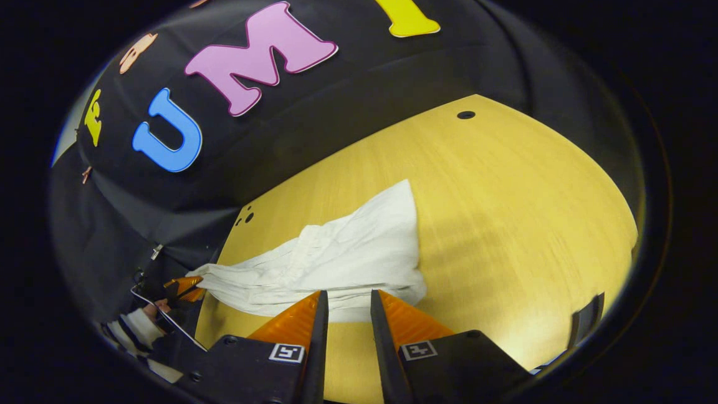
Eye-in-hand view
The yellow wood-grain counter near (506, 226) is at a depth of 197 mm.
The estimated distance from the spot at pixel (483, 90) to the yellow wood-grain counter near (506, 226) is 562 mm.
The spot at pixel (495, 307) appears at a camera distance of 139 mm.
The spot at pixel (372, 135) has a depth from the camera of 581 mm.
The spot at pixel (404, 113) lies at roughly 540 mm from the camera.
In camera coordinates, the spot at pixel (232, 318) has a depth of 297 mm.
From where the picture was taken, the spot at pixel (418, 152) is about 392 mm away.
